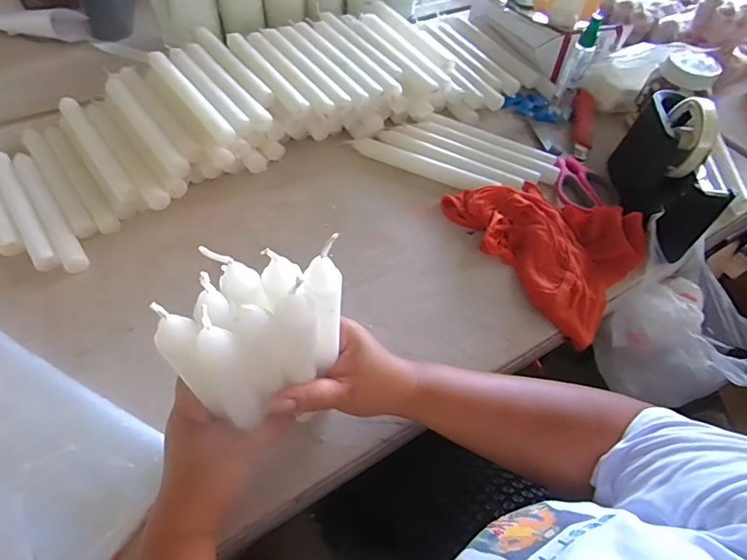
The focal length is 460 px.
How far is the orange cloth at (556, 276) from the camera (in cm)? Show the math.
Edge pixels: (444, 196), (591, 343)
Physical span ≈ 23.1 cm
Span in pixels = √((591 − 444)² + (343 − 196)²) = 208 px
Distance = focal length × physical span / span in pixels = 460 × 23.1 / 208 = 51.1 cm
